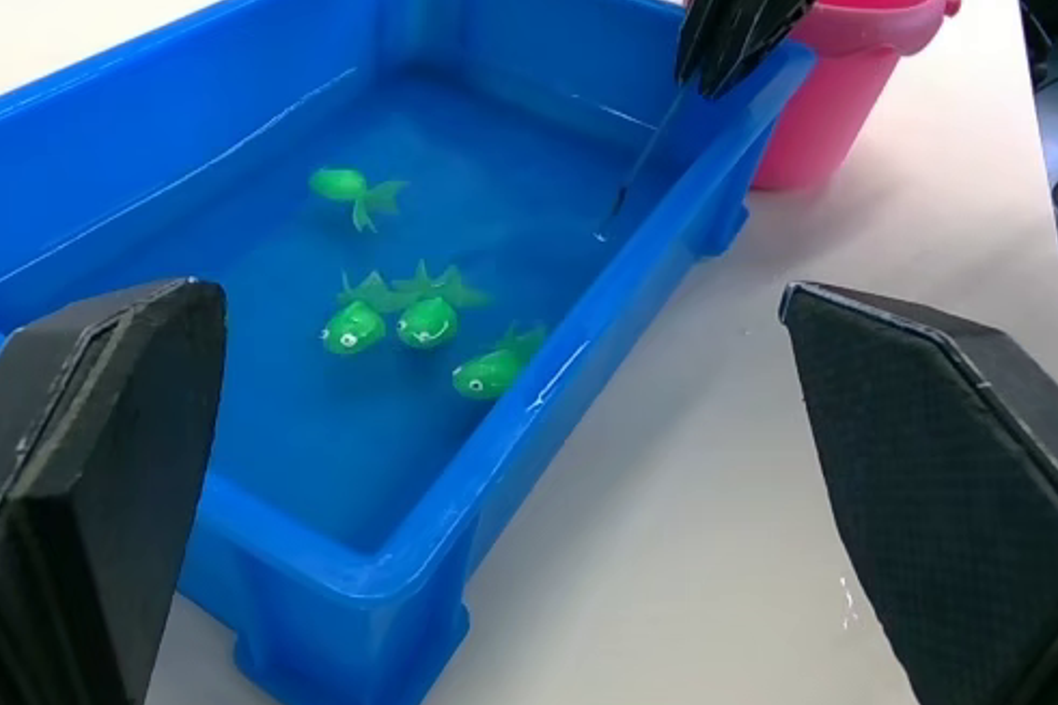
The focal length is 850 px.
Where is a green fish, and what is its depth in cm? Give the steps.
Pixel: (343, 186)
Endpoints: (310, 189), (394, 209)
Size in pixels = √((394 − 310)² + (209 − 189)²) = 86 px
True size ≈ 3.3 cm
Distance from the camera = focal length × true size / size in pixels = 850 × 3.3 / 86 = 32.6 cm
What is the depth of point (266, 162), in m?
0.334
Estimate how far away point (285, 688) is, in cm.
18.9
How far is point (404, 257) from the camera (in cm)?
30.0
